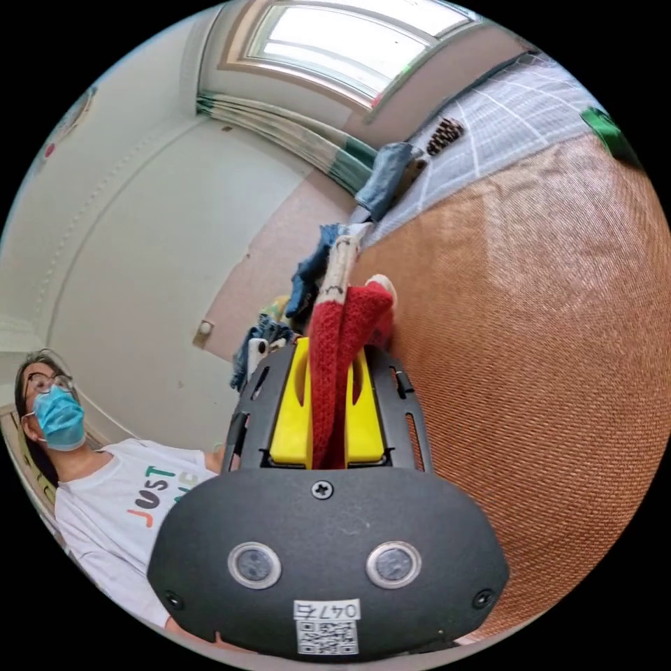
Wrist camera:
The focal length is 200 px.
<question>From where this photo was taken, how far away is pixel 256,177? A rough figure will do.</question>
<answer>Around 1.5 m.</answer>
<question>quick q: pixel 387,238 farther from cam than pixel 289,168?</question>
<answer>Nope.</answer>
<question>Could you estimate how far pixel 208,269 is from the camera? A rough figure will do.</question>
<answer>Around 1.4 m.</answer>
